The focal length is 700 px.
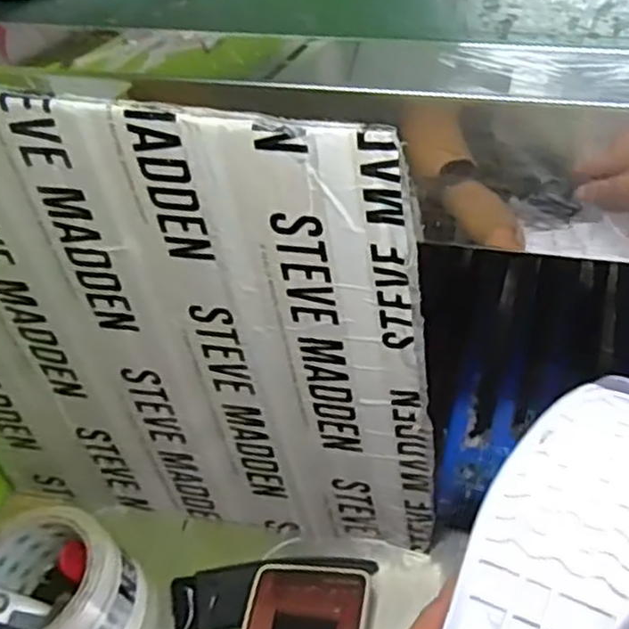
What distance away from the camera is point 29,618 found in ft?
1.659

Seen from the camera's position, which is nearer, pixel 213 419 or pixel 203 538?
pixel 213 419

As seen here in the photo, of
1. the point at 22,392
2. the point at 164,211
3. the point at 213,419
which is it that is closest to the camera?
the point at 164,211

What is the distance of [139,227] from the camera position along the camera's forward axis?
0.379 metres

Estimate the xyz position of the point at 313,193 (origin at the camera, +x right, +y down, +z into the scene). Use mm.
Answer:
(2, -56, 323)

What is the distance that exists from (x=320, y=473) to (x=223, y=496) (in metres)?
0.094

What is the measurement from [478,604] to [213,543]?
0.884 feet

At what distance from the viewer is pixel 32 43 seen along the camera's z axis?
2.005 ft

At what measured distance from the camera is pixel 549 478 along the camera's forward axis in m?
0.349

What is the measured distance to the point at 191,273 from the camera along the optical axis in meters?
0.392

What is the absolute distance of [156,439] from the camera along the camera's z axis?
0.509 m

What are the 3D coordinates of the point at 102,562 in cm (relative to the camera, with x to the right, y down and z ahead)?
(-12.5, 15.3, 48.6)

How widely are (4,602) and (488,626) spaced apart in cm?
31.8

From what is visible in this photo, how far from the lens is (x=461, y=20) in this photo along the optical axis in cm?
33.2

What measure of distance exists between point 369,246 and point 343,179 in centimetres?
3.6

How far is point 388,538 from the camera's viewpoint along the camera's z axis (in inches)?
19.88

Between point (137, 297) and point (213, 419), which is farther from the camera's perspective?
point (213, 419)

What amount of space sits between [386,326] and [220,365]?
0.116 m

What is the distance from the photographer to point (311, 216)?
33.2 centimetres

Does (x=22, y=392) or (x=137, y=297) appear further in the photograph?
(x=22, y=392)

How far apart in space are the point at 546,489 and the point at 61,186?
28.8cm

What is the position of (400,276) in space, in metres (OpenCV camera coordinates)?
(0.044, -0.019, 0.338)

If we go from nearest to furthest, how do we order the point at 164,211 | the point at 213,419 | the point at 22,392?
the point at 164,211 < the point at 213,419 < the point at 22,392
